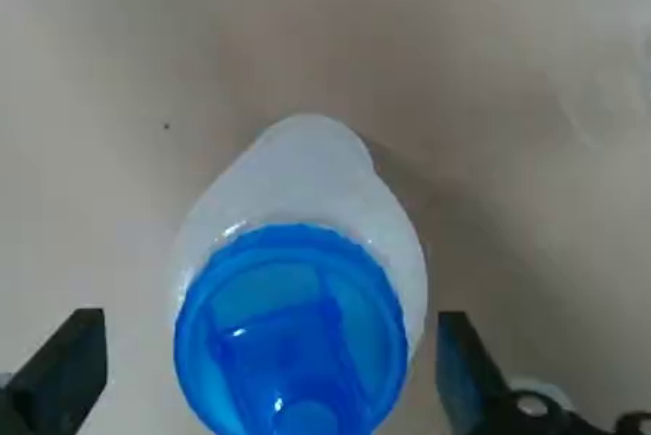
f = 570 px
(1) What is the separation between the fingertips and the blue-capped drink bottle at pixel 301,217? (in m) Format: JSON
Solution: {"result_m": 0.029}
